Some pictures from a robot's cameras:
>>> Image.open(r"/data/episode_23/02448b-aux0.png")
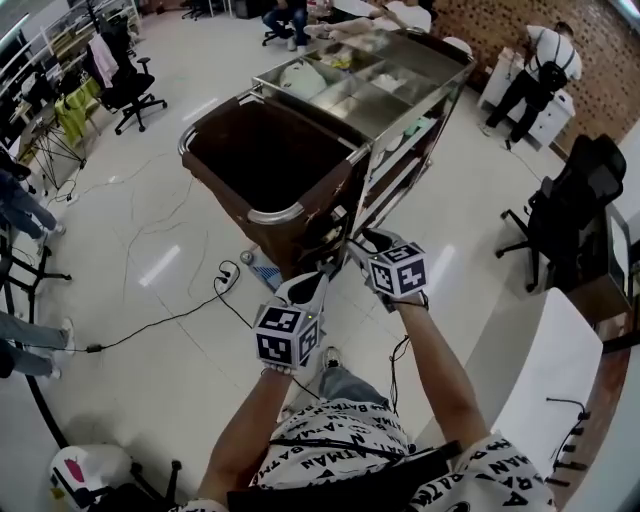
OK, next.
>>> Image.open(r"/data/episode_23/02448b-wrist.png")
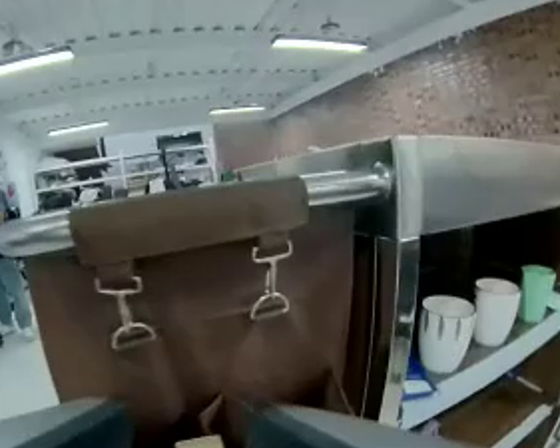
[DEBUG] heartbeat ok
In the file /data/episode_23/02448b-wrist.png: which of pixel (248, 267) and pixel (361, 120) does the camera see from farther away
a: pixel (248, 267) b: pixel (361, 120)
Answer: b
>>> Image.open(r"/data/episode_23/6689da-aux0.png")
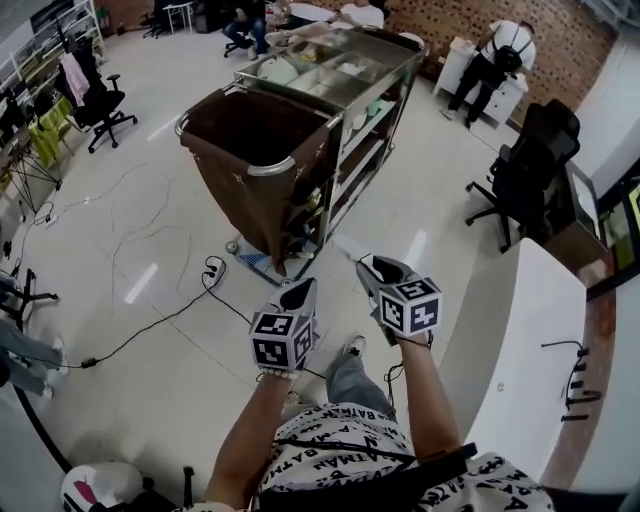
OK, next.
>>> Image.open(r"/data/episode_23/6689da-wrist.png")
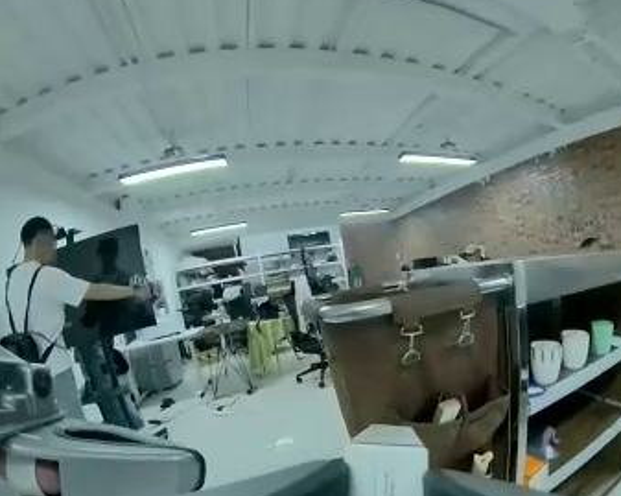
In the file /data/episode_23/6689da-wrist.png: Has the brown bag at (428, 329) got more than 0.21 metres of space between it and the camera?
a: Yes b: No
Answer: a
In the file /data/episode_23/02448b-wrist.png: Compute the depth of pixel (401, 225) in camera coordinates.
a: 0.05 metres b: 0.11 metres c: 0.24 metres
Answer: c
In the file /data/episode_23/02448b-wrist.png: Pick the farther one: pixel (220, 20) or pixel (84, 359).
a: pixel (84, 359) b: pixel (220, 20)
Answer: b
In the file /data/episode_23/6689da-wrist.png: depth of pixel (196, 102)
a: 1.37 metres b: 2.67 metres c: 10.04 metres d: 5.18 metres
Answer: b
